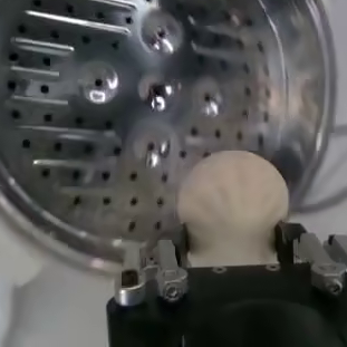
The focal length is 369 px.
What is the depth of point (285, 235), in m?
0.214
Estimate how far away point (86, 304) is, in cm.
48.7
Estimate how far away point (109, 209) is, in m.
0.333
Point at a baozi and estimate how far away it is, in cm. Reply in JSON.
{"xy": [231, 206], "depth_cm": 23.0}
